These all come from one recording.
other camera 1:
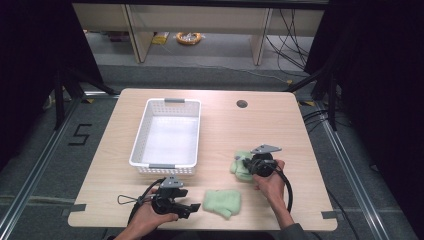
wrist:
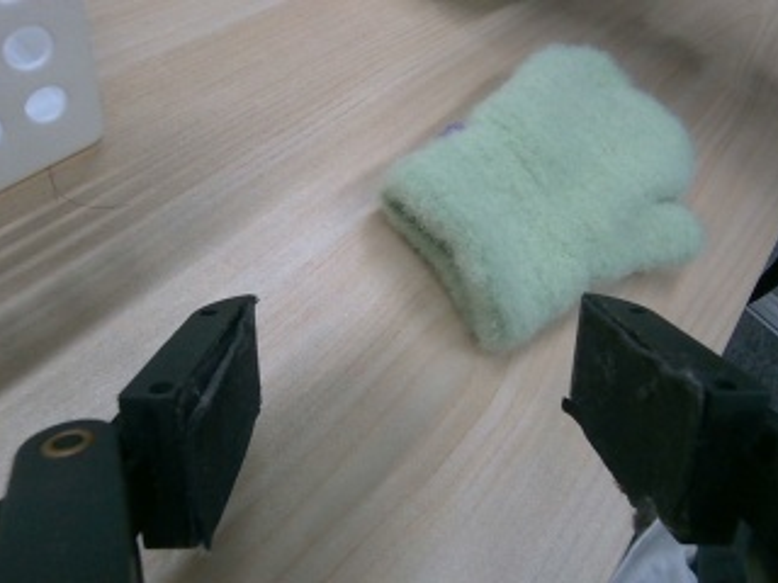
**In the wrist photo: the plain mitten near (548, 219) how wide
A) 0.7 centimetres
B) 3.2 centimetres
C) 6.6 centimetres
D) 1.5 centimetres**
C

